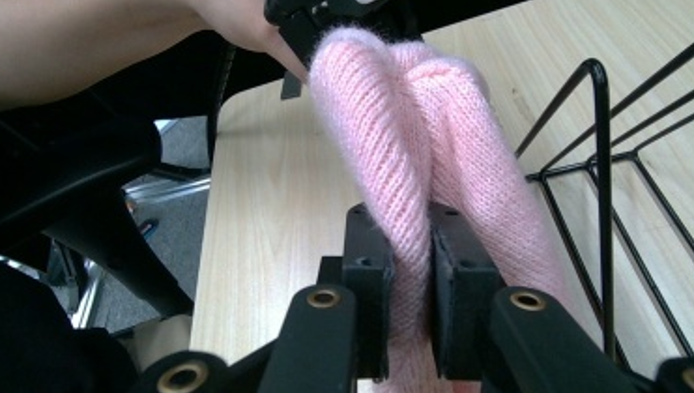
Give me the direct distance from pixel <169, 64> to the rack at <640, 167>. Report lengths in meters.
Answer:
Roughly 1.122 meters in a straight line.
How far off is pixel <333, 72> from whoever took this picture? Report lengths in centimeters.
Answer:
9.1 centimeters from the camera.
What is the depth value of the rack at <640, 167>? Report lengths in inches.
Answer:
The rack at <640, 167> sits about 10.5 inches away.
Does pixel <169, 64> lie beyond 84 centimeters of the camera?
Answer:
yes
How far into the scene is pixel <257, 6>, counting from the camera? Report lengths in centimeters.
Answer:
22.3 centimeters.
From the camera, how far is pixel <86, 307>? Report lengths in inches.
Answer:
46.5 inches.
